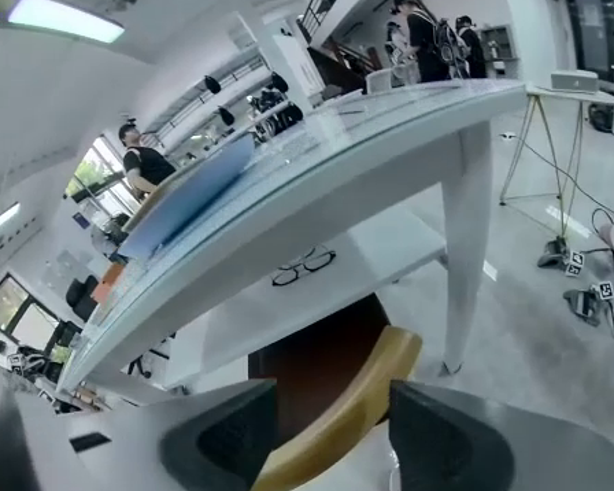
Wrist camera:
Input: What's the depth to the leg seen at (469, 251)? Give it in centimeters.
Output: About 22.4 centimeters.
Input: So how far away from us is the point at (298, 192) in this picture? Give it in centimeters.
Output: About 13.2 centimeters.
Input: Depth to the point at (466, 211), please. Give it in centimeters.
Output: About 19.8 centimeters.
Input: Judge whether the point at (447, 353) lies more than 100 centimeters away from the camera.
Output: Nope.
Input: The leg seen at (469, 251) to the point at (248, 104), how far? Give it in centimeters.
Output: About 339.0 centimeters.
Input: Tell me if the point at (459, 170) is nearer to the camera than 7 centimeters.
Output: Nope.
